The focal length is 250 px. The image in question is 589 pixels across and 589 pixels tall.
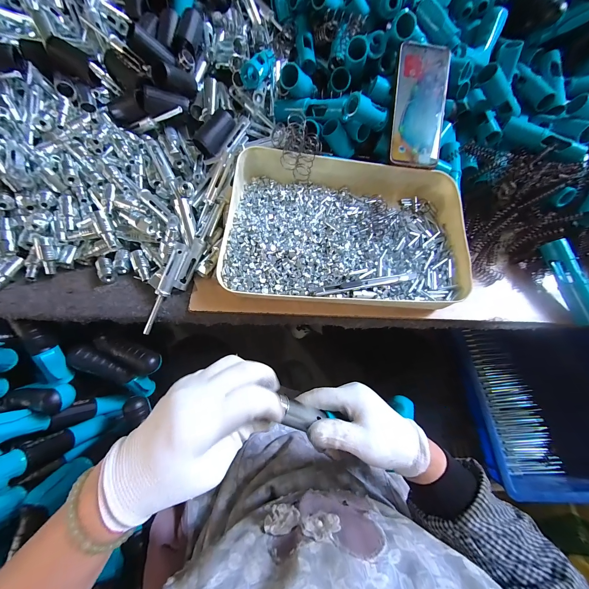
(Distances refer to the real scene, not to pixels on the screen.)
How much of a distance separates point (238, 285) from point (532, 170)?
1.491ft

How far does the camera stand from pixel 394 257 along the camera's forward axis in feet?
1.171

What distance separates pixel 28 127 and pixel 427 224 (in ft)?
2.001

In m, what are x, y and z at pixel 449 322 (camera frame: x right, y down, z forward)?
(0.222, 0.041, 0.364)

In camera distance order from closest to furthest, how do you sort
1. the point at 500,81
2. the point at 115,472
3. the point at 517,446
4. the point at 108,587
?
the point at 115,472 < the point at 108,587 < the point at 500,81 < the point at 517,446

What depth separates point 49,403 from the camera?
344 millimetres

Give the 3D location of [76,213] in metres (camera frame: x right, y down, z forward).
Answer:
(-0.321, -0.120, 0.373)

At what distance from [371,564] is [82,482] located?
0.737ft

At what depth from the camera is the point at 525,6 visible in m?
0.447

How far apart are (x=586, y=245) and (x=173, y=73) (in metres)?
0.666

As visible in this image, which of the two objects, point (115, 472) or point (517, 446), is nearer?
point (115, 472)

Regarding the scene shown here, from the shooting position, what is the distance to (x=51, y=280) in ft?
1.189

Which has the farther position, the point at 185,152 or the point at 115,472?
the point at 185,152

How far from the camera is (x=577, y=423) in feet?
1.982

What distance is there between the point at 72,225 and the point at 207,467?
0.388m

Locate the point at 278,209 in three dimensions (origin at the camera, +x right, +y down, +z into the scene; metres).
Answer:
(-0.024, -0.128, 0.381)

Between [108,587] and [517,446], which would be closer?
[108,587]

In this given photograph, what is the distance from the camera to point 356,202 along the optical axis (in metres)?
0.404

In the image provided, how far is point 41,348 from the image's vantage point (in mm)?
372

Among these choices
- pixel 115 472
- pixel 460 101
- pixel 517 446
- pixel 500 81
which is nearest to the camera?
pixel 115 472

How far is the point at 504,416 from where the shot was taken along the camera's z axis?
544 millimetres

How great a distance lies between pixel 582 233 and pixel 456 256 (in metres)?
0.218

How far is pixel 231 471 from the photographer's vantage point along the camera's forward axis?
38.9cm
